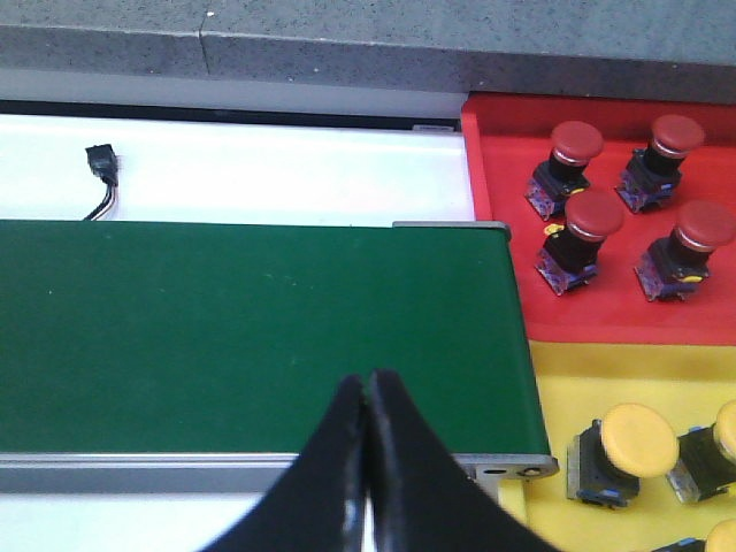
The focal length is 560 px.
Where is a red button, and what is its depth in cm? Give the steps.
Position in the image: (576, 138)
Endpoints: (552, 140), (603, 140)
Size in pixels = 603 - 552 = 51 px
Actual size ≈ 3.6 cm
Distance from the camera = focal length × actual size / size in pixels = 560 × 3.6 / 51 = 39.5 cm
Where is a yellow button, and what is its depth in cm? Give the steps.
Position in the image: (639, 442)
Endpoints: (602, 440), (676, 440)
Size in pixels = 676 - 602 = 74 px
Actual size ≈ 3.7 cm
Distance from the camera = focal length × actual size / size in pixels = 560 × 3.7 / 74 = 28.0 cm
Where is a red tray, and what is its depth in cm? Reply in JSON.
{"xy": [507, 127], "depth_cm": 52.6}
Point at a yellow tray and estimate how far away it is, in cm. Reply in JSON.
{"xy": [685, 382], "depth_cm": 38.7}
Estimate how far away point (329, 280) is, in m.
0.347
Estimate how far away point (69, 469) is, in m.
0.292
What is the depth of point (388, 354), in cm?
32.0
